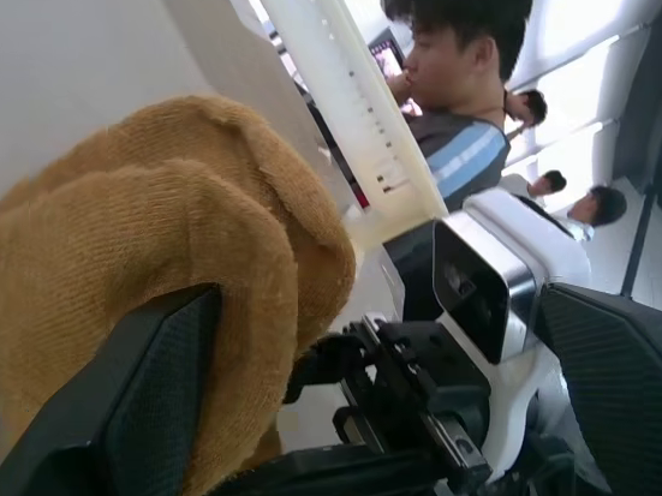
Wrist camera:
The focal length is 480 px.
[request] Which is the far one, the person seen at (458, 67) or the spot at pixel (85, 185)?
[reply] person seen at (458, 67)
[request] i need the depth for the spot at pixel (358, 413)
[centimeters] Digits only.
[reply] 18.0
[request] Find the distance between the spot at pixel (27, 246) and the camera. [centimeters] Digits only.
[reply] 9.8
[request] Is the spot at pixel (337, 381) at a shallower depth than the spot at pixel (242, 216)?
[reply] no
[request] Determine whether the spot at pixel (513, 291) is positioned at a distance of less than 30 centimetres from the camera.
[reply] yes
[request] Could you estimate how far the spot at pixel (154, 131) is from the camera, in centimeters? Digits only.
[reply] 11.0
